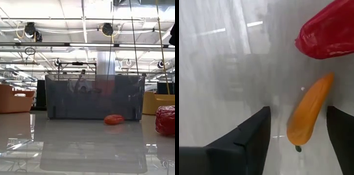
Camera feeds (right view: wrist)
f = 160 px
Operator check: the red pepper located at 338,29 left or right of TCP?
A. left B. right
B
